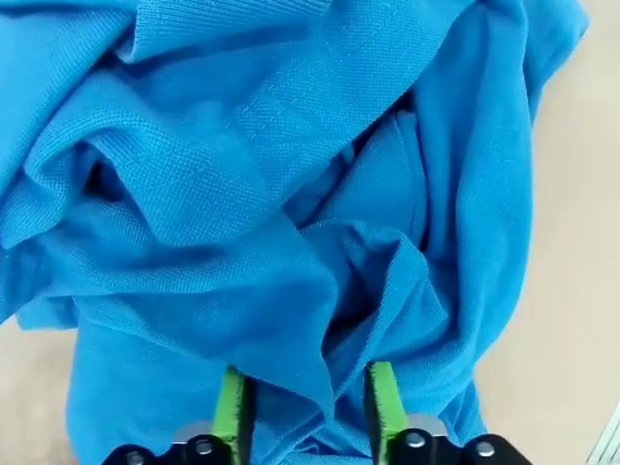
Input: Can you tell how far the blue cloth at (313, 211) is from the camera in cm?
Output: 14.7
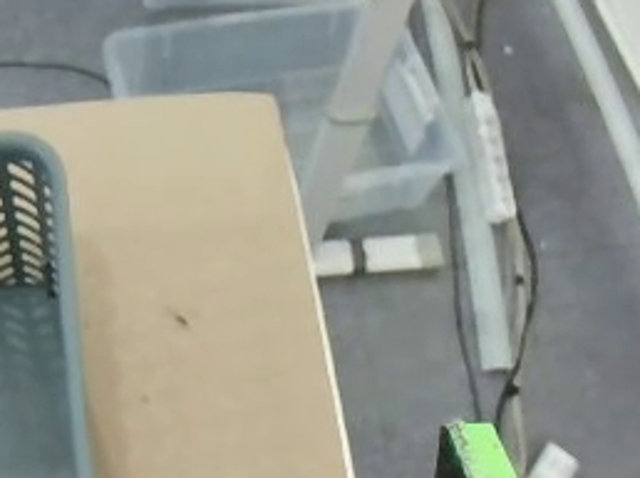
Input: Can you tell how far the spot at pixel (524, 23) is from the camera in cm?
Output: 186.6
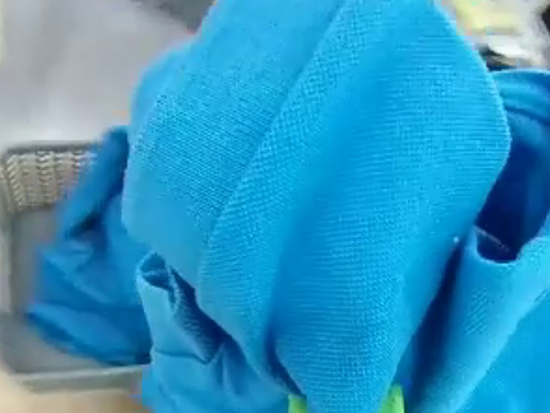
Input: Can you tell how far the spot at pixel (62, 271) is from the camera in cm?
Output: 63.7
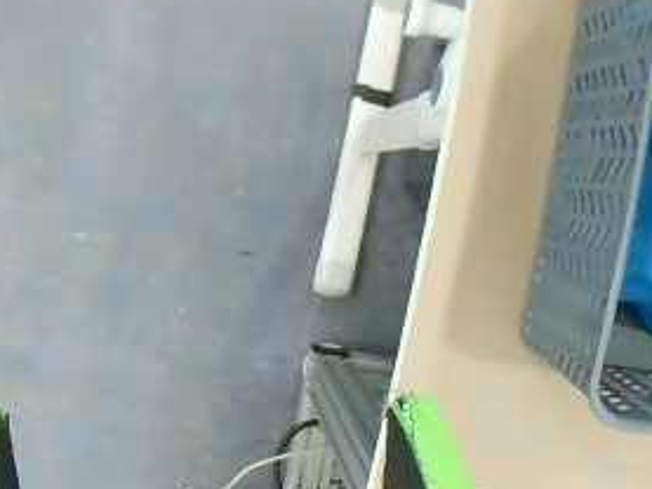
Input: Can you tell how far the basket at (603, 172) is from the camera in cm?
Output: 43.0
